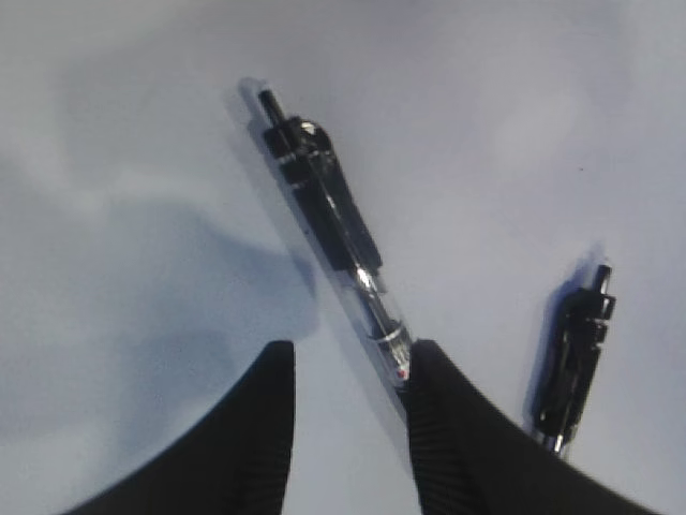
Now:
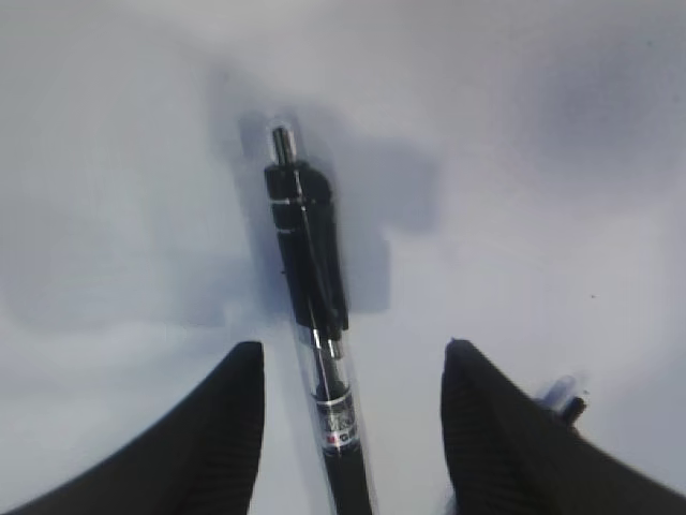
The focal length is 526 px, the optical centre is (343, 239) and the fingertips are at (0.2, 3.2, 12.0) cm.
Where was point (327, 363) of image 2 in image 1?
[374, 301]
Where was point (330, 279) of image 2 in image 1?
[350, 221]
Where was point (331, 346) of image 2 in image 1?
[373, 282]
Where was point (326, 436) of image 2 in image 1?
[395, 371]
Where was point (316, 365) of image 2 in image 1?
[365, 307]
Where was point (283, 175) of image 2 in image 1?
[281, 133]
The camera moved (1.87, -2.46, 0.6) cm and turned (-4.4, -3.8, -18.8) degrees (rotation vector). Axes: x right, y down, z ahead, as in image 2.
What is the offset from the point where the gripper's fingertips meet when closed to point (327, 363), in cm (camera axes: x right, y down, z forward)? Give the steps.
Match in image 1: (374, 301)
Lens distortion: small
With the camera's turn undone = (374, 301) rotated by (4.4, 3.8, 18.8) degrees = (393, 274)
Shift in y = 274 - 363 = -89 px
Pixels from centre = 274 - 239 = 35 px
Depth = (focal length * move down - pixels from centre * move ahead) / shift = (526 * (-2.46) - 35 * 0.6) / (-89) = (-1293.96 - 21) / (-89) = -1314.96 / (-89) = 14.8 cm
Right of the camera = (x - centre x) * depth / focal length = (327 - 343) * 14.8 / 526 = -0.5 cm
Down from the camera = (y - centre y) * depth / focal length = (363 - 239) * 14.8 / 526 = 3.5 cm
Offset = (right, down, depth) - fingertips = (-0.5, 3.5, 14.8) - (0.2, 3.2, 12.0) = (-0.7, 0.3, 2.8) cm
Between the fingers? no
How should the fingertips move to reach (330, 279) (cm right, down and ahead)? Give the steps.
Match in image 1: (350, 221)
Lens distortion: small
With the camera's turn undone = (350, 221) rotated by (4.4, 3.8, 18.8) degrees = (397, 190)
Shift in y = 190 - 279 = -89 px
Pixels from centre = 190 - 239 = -49 px
Depth = (focal length * move down - pixels from centre * move ahead) / shift = (526 * (-2.46) - (-49) * 0.6) / (-89) = (-1293.96 - (-29.4)) / (-89) = -1264.56 / (-89) = 14.2 cm
Right of the camera = (x - centre x) * depth / focal length = (330 - 343) * 14.2 / 526 = -0.4 cm
Down from the camera = (y - centre y) * depth / focal length = (279 - 239) * 14.2 / 526 = 1.1 cm
Offset = (right, down, depth) - fingertips = (-0.4, 1.1, 14.2) - (0.2, 3.2, 12.0) = (-0.6, -2.1, 2.2) cm
Between the fingers? no
